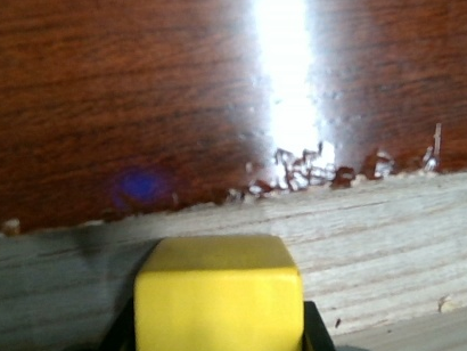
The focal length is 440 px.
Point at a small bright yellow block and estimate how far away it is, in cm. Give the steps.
Location: (216, 326)
Endpoints: (136, 337), (302, 332)
Span in pixels = sqrt((302 - 136)^2 + (337 - 332)^2) = 166 px
True span: about 5.0 cm
Depth = focal length * true span / span in pixels = 440 * 5.0 / 166 = 13.3 cm
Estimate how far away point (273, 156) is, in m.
0.095
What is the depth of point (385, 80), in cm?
10.0
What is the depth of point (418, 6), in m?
0.101
